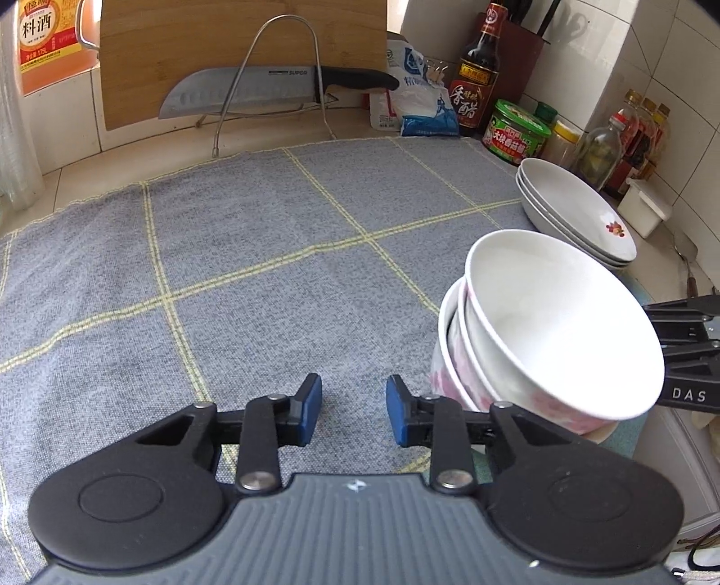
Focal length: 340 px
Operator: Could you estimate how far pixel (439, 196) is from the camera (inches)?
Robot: 13.0
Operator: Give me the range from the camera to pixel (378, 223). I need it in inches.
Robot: 10.9
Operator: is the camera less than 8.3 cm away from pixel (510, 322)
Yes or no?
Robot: No.
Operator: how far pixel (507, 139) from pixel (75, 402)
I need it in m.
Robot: 0.584
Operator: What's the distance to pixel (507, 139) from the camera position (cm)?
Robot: 44.0
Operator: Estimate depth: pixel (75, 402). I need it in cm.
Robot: 13.0
